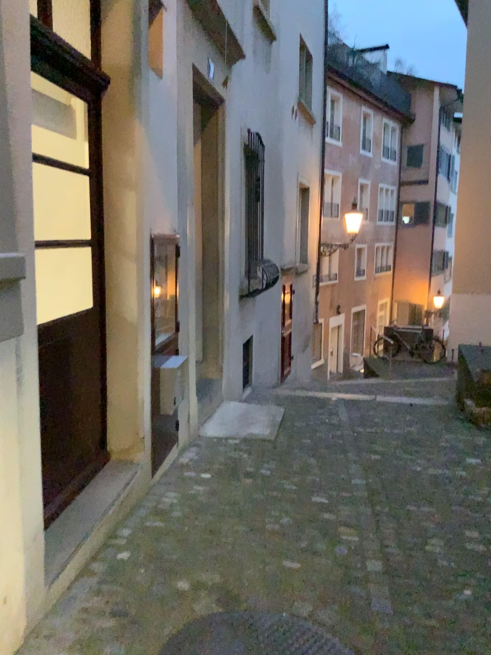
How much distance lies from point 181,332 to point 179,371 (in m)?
0.27

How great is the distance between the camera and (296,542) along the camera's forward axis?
2703 millimetres

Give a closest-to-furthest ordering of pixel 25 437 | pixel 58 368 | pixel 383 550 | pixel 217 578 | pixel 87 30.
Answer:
pixel 25 437 → pixel 217 578 → pixel 58 368 → pixel 383 550 → pixel 87 30

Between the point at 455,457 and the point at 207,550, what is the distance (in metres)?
2.35

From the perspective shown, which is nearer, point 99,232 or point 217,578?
point 217,578

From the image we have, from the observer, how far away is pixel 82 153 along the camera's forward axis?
3100 mm

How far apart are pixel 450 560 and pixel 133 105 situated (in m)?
2.78

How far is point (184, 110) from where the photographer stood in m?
3.89

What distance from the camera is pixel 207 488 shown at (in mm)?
3367

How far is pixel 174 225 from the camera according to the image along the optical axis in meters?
3.68

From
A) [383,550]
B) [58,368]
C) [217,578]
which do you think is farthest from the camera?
[383,550]

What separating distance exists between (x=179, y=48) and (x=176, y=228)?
4.00ft

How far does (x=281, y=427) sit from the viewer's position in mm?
4711

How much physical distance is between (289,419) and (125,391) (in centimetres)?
222

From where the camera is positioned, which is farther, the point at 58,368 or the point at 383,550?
the point at 383,550

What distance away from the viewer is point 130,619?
2.02 metres

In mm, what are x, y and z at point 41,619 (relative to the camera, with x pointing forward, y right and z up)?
(2012, -750, -1101)

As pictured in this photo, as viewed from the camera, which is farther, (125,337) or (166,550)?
(125,337)

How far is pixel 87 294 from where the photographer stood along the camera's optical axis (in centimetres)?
313

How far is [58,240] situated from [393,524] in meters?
2.43

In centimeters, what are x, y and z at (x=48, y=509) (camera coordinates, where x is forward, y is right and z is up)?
(248, -89, -86)

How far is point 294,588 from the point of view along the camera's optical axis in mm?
2291

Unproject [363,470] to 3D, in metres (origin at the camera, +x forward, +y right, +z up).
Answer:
(3.79, 0.82, -1.04)
